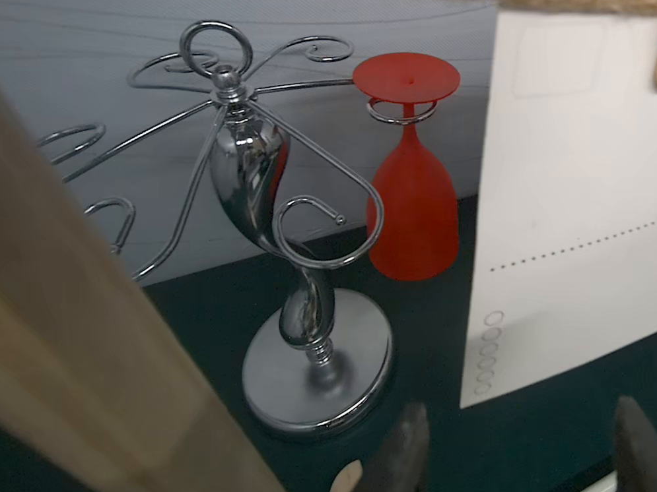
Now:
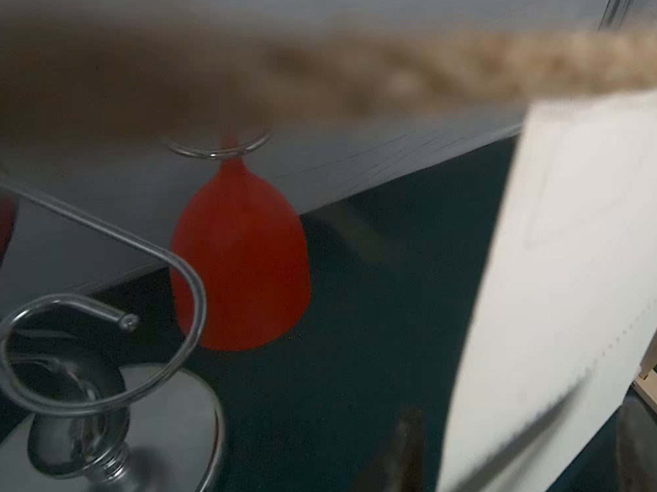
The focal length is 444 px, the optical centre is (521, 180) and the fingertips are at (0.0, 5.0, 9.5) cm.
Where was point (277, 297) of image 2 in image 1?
[433, 243]
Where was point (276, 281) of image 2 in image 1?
[433, 230]
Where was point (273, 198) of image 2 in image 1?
[436, 166]
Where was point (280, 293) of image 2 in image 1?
[435, 240]
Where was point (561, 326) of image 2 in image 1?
[557, 190]
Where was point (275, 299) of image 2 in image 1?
[431, 243]
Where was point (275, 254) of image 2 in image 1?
[435, 210]
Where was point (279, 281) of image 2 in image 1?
[435, 231]
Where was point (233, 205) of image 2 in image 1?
[410, 166]
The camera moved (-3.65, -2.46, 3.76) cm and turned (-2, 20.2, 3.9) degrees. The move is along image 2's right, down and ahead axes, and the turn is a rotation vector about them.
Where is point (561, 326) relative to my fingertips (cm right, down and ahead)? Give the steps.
Same point in image 1: (557, 190)
Lens distortion: small
Without the rotation = (557, 190) rotated by (2, -20.2, -3.9) degrees = (398, 177)
Disparity in x = 398 − 561 = -163 px
Pixels from centre = 398 − 521 = -123 px
Depth = (focal length × move right − pixels from centre × move ahead) ÷ disparity = (444 × (-3.65) − (-123) × 3.76) ÷ (-163) = (-1620.6 − (-462.48)) ÷ (-163) = -1158.12 ÷ (-163) = 7.1 cm
Right of the camera = (x − centre x) × depth ÷ focal length = (561 − 521) × 7.1 ÷ 444 = 0.6 cm
Down from the camera = (y − centre y) × depth ÷ focal length = (326 − 180) × 7.1 ÷ 444 = 2.3 cm
Offset = (right, down, depth) − fingertips = (0.6, 2.3, 7.1) − (0.0, 5.0, 9.5) = (0.6, -2.7, -2.4) cm
If I closed now, would that point be between the fingertips? no
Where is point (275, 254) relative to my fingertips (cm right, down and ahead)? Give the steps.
Same point in image 1: (435, 210)
Lens distortion: small
Without the rotation = (435, 210) rotated by (2, -20.2, -3.9) degrees = (255, 210)
Disparity in y = 210 − 254 = -44 px
Pixels from centre = 210 − 180 = 30 px
Depth = (focal length × move down − pixels from centre × move ahead) ÷ disparity = (444 × (-2.46) − 30 × 3.76) ÷ (-44) = (-1092.24 − 112.8) ÷ (-44) = -1205.04 ÷ (-44) = 27.4 cm
Right of the camera ≈ -15.2 cm
Down from the camera ≈ 4.2 cm
Offset = (right, down, depth) − fingertips = (-15.2, 4.2, 27.4) − (0.0, 5.0, 9.5) = (-15.2, -0.8, 17.9) cm
If I closed now, would that point be between the fingertips? no
